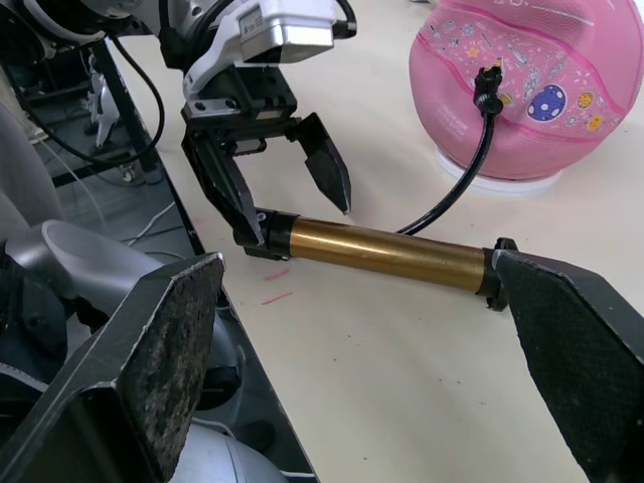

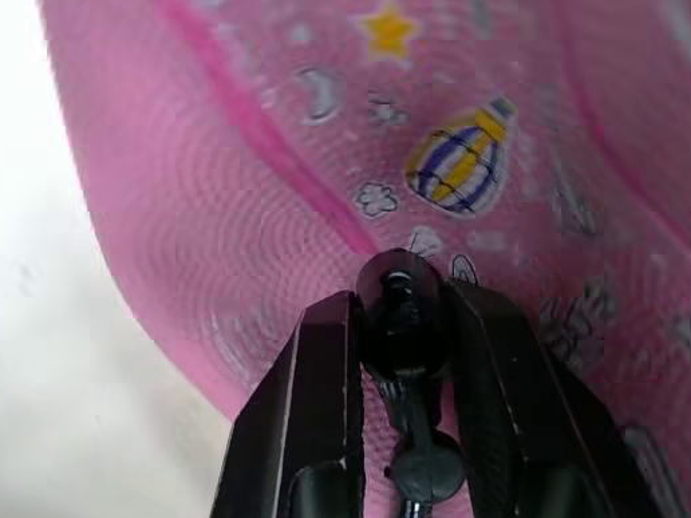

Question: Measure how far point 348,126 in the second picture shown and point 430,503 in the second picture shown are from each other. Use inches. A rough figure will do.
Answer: ~3 in

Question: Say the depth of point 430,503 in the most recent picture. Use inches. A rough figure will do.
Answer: ~4 in

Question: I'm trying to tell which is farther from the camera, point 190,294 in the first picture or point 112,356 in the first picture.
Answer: point 190,294 in the first picture

